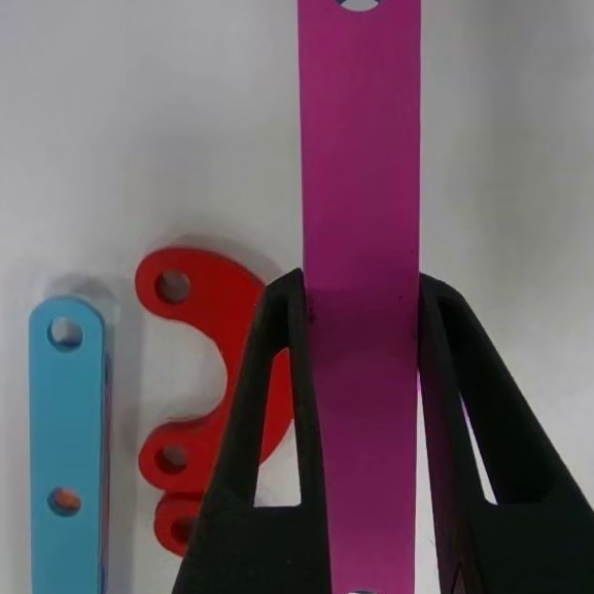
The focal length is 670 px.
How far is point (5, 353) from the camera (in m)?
0.19
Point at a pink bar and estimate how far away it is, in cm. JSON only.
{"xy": [359, 163], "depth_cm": 11.3}
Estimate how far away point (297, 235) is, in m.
0.18
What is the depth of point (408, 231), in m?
0.12
